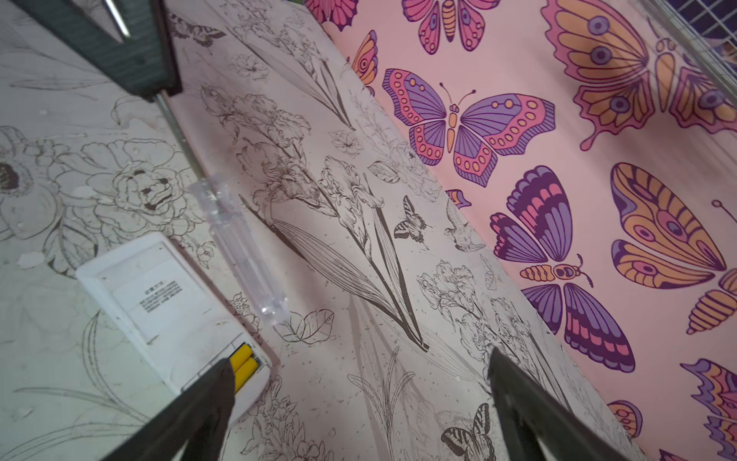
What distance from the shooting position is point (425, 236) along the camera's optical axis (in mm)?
422

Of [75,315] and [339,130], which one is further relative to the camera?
[339,130]

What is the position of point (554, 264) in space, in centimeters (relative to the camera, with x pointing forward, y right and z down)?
(48.4, 36.0, 7.0)

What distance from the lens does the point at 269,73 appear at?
16.06 inches

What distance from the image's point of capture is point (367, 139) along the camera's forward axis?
0.467 m

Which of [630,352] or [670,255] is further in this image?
[630,352]

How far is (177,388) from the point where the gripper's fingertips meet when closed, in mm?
151

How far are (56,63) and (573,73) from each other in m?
0.629

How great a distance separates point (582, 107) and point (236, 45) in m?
0.537

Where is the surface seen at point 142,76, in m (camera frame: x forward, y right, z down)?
(0.090, -0.076, -0.048)

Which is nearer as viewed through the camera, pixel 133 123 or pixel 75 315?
pixel 75 315

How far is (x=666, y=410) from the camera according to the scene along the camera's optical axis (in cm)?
45.0

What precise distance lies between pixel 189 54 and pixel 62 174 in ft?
0.706

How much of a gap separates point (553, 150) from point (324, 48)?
47.3 centimetres

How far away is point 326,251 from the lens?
30.5 cm

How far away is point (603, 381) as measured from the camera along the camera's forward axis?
1.622ft

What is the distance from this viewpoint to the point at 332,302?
0.278 meters

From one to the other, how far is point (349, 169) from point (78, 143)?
0.285 metres

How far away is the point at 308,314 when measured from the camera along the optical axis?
10.17 inches

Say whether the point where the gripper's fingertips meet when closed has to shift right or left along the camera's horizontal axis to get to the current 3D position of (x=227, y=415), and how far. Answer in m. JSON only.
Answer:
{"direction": "left", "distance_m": 0.045}

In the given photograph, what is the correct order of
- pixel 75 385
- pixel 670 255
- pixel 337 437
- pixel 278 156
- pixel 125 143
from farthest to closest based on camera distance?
pixel 670 255
pixel 278 156
pixel 125 143
pixel 337 437
pixel 75 385

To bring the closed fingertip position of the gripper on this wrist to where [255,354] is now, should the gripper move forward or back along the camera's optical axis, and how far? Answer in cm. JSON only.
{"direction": "forward", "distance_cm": 11.1}

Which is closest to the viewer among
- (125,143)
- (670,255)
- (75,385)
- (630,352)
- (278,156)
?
(75,385)

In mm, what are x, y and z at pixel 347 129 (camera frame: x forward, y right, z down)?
(448, -25, -153)

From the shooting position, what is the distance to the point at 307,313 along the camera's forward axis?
258 millimetres

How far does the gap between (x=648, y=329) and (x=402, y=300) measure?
0.442 m

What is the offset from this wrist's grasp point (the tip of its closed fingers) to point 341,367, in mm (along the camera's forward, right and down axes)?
(156, -19, 79)
